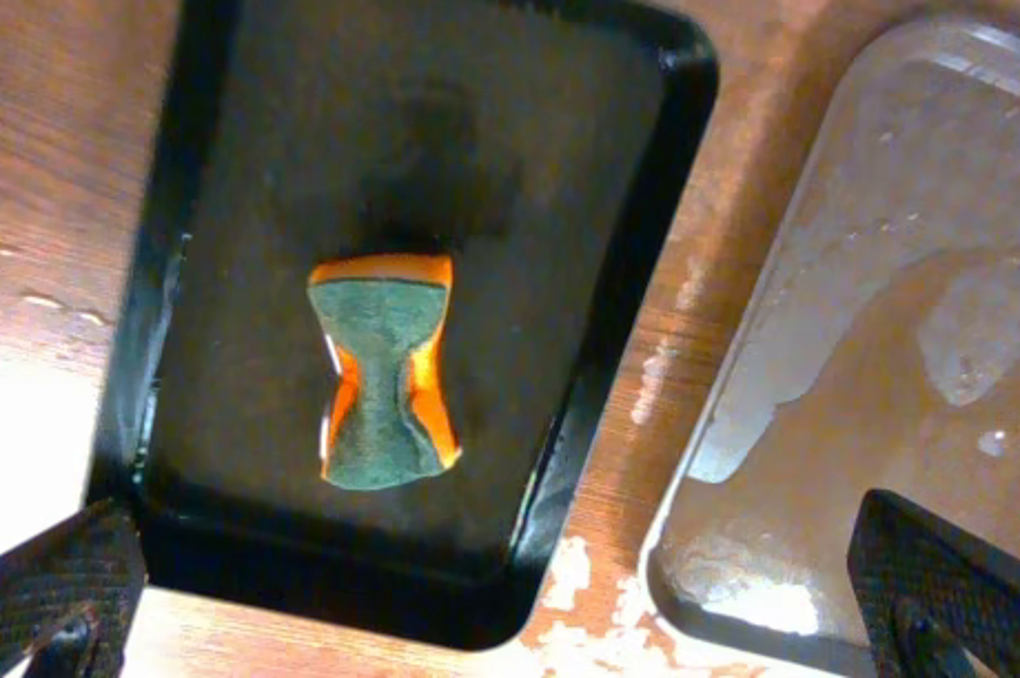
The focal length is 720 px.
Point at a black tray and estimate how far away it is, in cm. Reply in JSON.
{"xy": [433, 103], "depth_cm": 29.2}
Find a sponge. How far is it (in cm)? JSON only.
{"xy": [378, 293], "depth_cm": 27.4}
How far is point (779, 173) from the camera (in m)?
0.311
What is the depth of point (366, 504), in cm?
33.0
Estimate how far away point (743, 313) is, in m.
0.324
